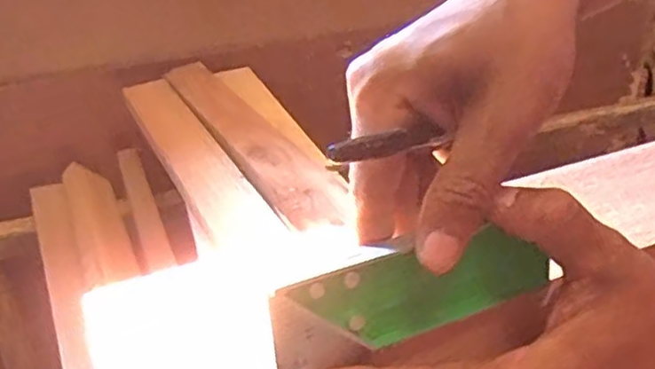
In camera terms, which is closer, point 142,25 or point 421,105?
point 421,105

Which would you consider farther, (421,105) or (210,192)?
(210,192)

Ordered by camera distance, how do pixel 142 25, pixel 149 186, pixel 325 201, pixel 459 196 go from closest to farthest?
1. pixel 459 196
2. pixel 325 201
3. pixel 149 186
4. pixel 142 25

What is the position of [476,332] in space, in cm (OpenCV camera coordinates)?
(6.4, 6.4, 28.5)

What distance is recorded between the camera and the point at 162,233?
43.95 inches

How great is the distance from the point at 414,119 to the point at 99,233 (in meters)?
0.909

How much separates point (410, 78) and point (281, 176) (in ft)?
2.074

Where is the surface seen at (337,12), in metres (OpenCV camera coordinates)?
(0.029, -0.495, 1.892)

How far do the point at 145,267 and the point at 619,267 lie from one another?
921 millimetres

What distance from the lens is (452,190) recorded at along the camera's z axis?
0.788ft

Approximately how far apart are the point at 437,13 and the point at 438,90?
37 millimetres

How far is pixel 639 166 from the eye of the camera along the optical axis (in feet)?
1.354

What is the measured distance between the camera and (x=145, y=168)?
1175 mm

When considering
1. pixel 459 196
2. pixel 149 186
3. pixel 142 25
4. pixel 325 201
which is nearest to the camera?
pixel 459 196

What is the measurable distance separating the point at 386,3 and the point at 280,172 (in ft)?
3.853

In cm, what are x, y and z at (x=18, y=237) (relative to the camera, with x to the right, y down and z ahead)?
(-52.7, 9.0, 112.0)

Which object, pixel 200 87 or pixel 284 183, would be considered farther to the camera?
pixel 200 87

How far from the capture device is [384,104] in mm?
246

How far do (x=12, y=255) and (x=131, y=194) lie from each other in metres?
0.232

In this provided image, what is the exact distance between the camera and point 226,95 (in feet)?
3.708

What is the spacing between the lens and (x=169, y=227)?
1.140 meters

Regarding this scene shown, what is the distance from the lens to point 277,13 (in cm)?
177.3

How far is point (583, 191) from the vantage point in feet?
1.259
